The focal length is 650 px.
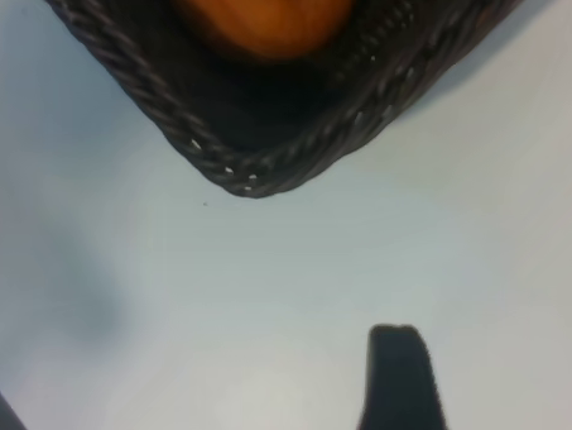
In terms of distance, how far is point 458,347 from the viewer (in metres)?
0.336

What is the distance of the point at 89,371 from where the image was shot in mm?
376

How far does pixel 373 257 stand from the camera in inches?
13.62

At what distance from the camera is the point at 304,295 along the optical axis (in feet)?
1.158

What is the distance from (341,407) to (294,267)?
76 mm

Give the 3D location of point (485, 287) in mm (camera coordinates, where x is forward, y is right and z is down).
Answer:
(334, 101, 36)

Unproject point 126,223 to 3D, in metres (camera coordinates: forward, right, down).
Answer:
(0.372, -0.091, 0.005)

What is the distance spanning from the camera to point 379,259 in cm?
34.5

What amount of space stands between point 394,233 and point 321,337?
6.8cm

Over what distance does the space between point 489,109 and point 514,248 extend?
71 millimetres

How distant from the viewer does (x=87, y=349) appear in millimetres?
377

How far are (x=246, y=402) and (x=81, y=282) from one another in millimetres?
117

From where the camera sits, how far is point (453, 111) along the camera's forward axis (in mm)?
335

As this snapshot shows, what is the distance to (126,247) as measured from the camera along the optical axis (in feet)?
1.223

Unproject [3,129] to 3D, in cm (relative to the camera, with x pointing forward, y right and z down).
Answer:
(38.8, -17.0, -5.1)

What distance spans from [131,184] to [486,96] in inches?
7.88

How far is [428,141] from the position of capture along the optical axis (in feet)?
1.108

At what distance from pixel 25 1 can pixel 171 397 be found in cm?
24.6
